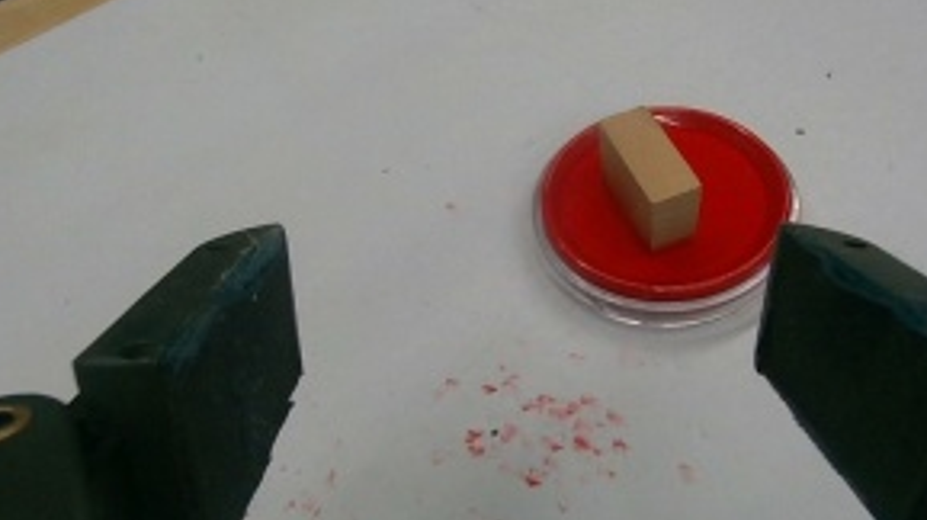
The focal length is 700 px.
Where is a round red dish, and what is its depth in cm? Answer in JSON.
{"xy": [707, 268], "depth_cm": 19.9}
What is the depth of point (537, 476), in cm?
18.9
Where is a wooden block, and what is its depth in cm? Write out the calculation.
Pixel: (652, 178)
Endpoints: (610, 116), (686, 235)
Size in the image = sqrt((686 - 610)^2 + (235 - 116)^2) = 141 px
Real size ≈ 4.1 cm
Depth = focal length * real size / size in the image = 700 * 4.1 / 141 = 20.4 cm
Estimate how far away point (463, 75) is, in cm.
28.1
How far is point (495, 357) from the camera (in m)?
0.210
